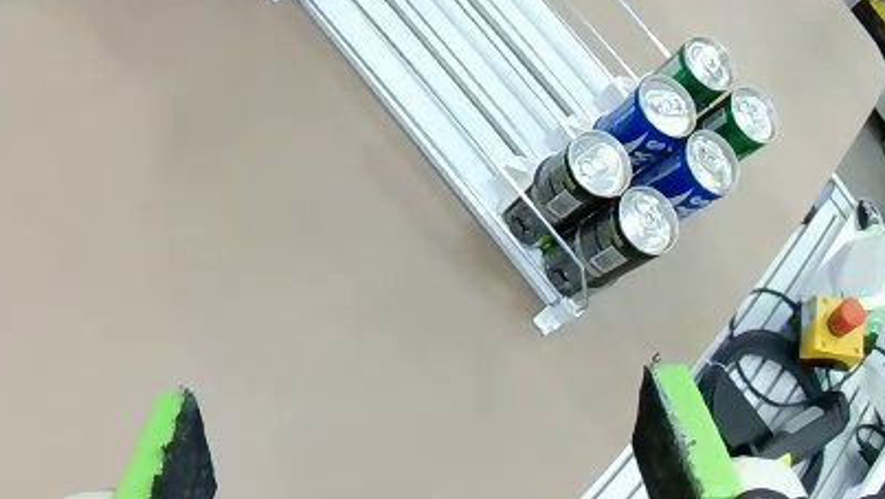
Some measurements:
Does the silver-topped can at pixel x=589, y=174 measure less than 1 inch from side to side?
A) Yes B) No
B)
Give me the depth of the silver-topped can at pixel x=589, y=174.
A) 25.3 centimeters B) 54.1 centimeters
B)
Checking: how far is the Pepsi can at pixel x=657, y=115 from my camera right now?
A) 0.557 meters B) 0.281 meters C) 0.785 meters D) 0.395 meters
A)
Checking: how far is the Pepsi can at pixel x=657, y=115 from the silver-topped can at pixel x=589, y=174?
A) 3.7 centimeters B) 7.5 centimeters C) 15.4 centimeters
B)
